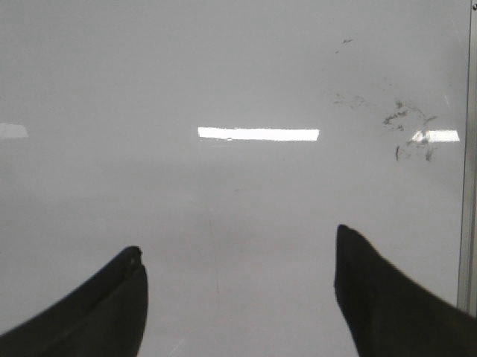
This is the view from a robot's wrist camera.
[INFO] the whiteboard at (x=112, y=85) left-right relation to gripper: left
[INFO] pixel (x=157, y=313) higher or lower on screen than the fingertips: lower
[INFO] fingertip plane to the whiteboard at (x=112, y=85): 25.4cm
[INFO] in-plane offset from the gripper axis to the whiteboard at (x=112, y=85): 12.2cm to the left; 2.3cm up
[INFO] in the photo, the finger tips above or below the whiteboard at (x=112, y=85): below
